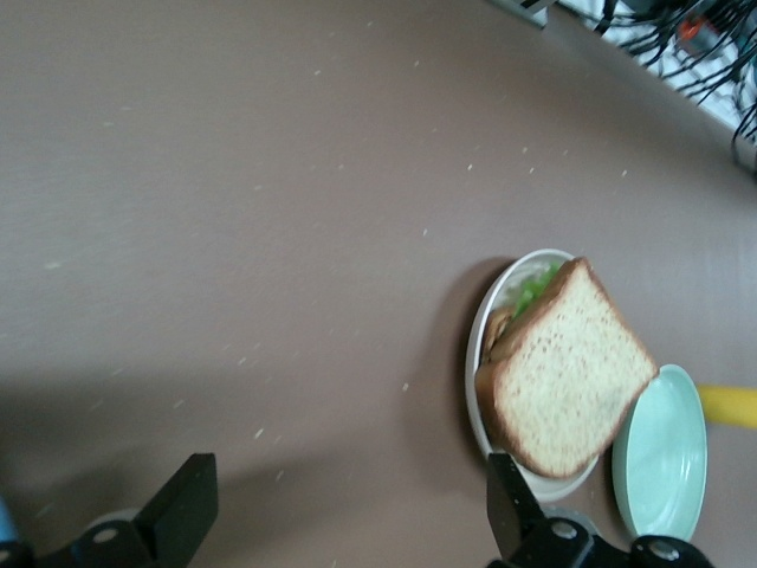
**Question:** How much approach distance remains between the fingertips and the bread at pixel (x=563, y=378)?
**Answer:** 0.169 metres

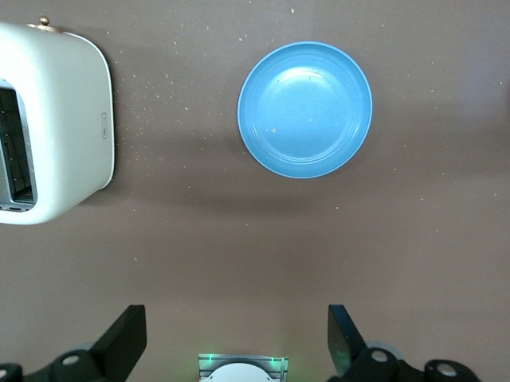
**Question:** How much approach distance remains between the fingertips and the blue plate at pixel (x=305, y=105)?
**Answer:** 0.321 metres

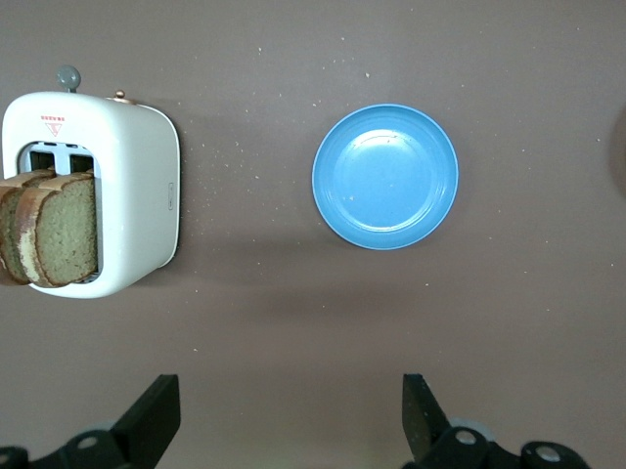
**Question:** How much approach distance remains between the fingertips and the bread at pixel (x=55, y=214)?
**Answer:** 0.193 metres

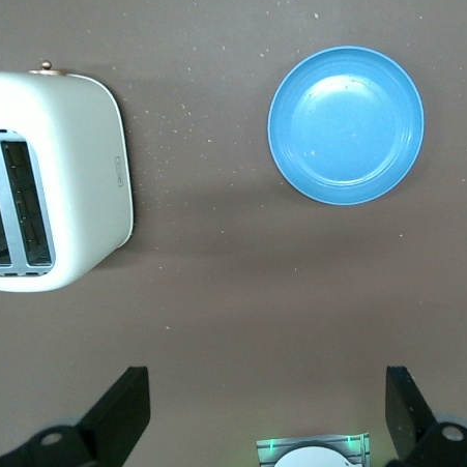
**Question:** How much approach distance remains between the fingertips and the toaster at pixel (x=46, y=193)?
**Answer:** 0.230 metres

